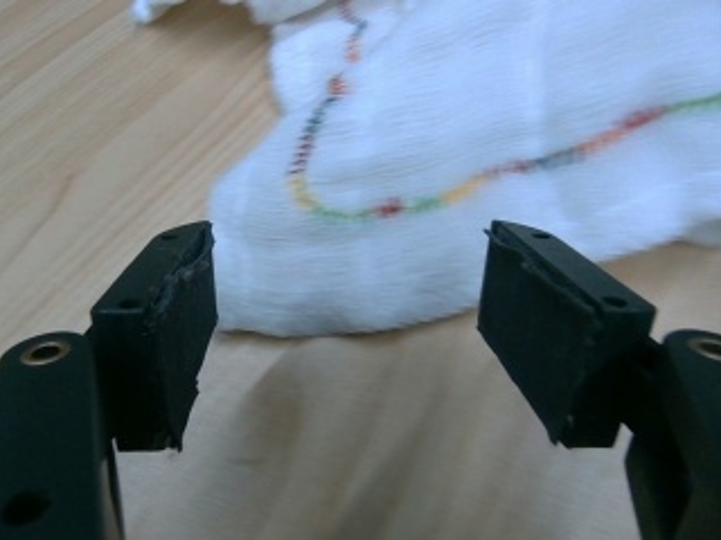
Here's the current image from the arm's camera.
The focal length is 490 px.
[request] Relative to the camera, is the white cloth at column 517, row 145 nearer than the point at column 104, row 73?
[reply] yes
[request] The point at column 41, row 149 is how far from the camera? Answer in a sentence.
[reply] The camera is 0.157 metres from the point at column 41, row 149.
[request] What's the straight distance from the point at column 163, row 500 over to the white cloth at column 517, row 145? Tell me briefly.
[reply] ~0.133 metres
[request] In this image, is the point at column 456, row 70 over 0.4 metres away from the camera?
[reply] no
